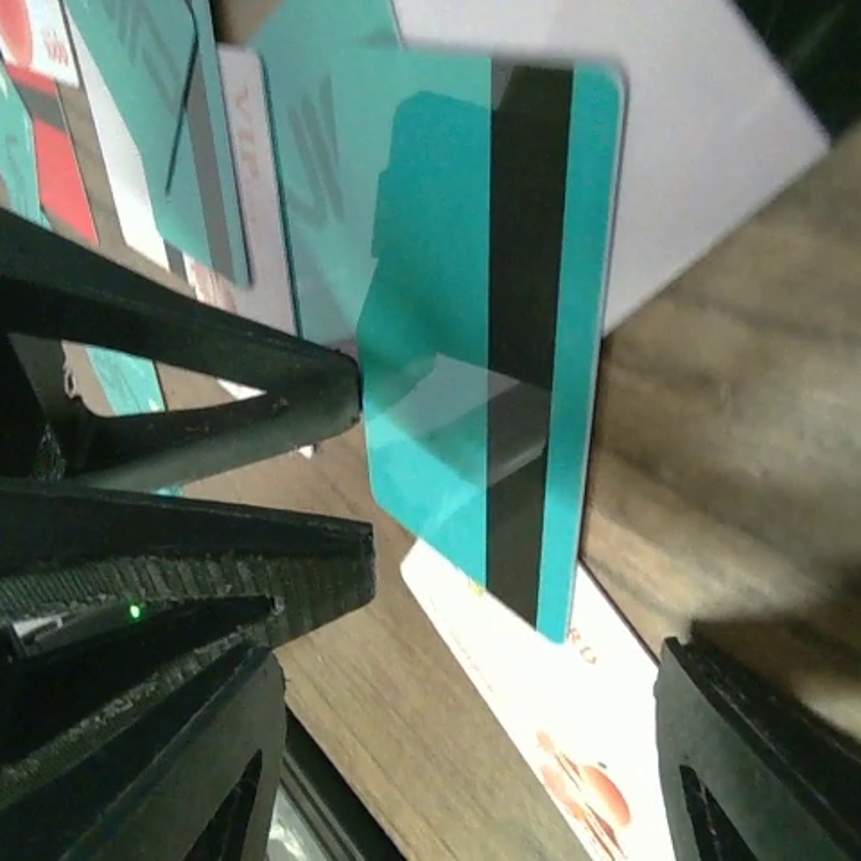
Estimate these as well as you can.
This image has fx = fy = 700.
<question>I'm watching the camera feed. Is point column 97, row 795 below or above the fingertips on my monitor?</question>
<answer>Below.</answer>
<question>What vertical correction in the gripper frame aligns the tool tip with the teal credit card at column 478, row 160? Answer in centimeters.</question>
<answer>Up by 6.5cm.</answer>
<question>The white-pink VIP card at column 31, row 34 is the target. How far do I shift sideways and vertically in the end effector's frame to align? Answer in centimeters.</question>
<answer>Left by 13.9cm, up by 9.2cm.</answer>
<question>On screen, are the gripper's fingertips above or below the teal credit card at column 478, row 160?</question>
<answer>Below.</answer>
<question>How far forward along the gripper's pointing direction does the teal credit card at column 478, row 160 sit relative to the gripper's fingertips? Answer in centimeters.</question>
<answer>2.4cm.</answer>
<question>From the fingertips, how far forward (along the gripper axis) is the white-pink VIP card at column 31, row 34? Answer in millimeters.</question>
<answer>176mm.</answer>
